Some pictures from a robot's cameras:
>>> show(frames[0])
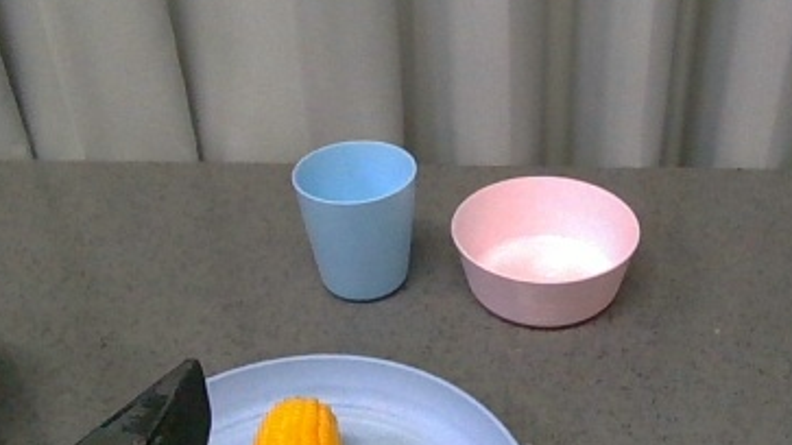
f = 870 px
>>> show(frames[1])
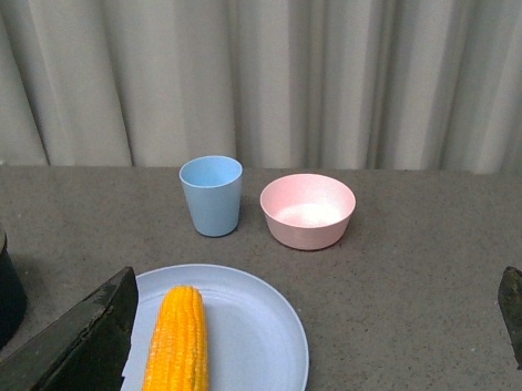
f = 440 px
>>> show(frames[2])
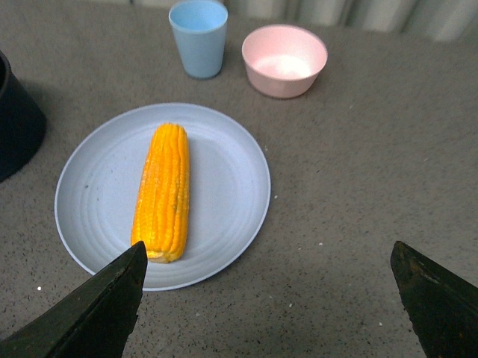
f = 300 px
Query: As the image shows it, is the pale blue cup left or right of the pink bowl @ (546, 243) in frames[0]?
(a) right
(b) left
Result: (b) left
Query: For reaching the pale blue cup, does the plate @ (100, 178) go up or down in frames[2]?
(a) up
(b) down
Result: (a) up
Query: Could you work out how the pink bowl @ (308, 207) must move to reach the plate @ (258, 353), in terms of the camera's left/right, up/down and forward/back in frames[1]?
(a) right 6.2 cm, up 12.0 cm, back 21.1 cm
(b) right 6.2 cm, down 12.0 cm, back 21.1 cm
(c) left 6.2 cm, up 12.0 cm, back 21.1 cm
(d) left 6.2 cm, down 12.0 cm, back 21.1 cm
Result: (d) left 6.2 cm, down 12.0 cm, back 21.1 cm
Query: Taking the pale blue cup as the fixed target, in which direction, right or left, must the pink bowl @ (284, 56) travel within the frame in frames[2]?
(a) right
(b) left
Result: (b) left
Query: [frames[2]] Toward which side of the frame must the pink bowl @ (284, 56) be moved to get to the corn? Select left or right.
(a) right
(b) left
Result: (b) left
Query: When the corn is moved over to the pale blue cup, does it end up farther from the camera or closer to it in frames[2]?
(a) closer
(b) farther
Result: (b) farther
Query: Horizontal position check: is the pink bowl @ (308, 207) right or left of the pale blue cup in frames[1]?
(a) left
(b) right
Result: (b) right
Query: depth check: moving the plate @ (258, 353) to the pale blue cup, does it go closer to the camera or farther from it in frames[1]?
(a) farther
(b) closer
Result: (a) farther
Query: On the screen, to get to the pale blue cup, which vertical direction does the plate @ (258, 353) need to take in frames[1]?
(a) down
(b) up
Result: (b) up
